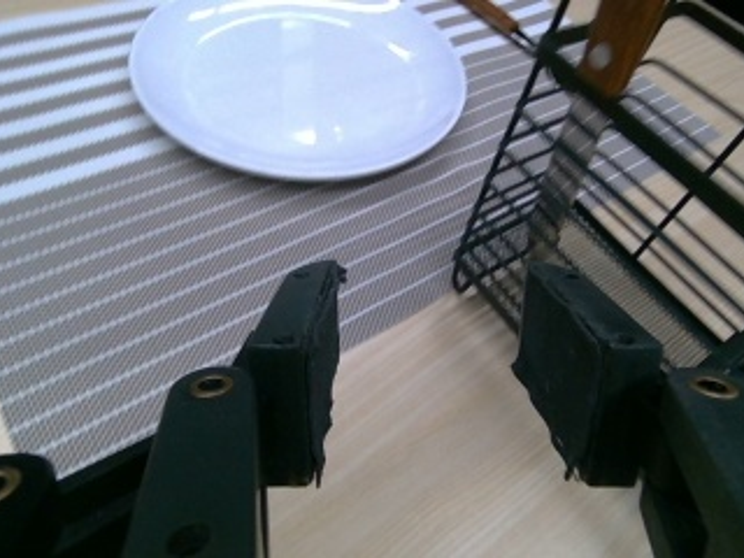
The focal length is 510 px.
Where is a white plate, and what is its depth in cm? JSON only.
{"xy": [305, 89], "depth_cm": 31.3}
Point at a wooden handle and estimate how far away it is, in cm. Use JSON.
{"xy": [624, 24], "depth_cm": 11.9}
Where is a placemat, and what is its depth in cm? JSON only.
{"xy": [122, 249], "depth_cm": 23.7}
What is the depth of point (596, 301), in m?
0.085
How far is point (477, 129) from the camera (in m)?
0.322
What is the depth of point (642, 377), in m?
0.073
